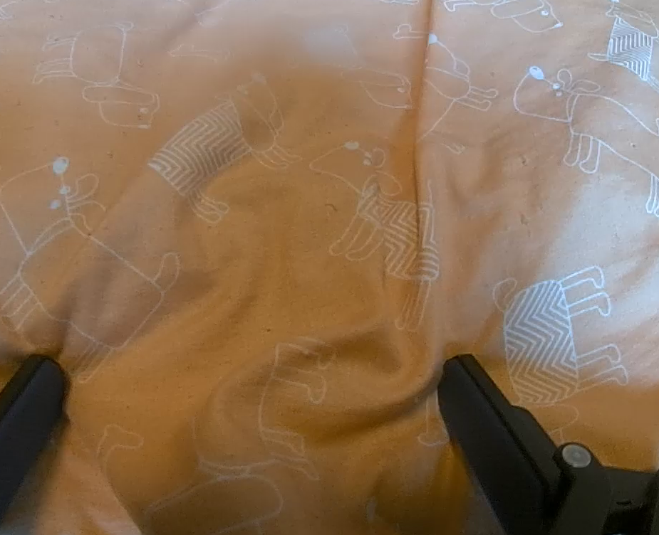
Query: At what distance from the camera does point (70,432) appear? Tell me briefly.
Result: The camera sees point (70,432) at a depth of 91 millimeters.
Query: Say which is more distant from the camera: point (50,43) or point (121,389). Tell me briefly.
Result: Ranking point (50,43) and point (121,389) by depth, the farther comes out as point (50,43).
Query: Does the gap between the lens and point (78,514) exceed 40 millimeters?
Result: Yes.
Query: i need the depth for point (12,16)
Tell me briefly.
Result: The distance from the camera to point (12,16) is 136 millimeters.
Query: What's the range from the camera to point (39,123)? Tell me briefly.
Result: The depth of point (39,123) is 122 millimeters.
Query: Checking: how far is point (78,514) from point (121,389)? Tell me briefly.
Result: The distance separating point (78,514) and point (121,389) is roughly 35 millimeters.
Query: Range to point (64,16)? Tell me briefly.
Result: Relative to the camera, point (64,16) sits at a depth of 144 millimeters.
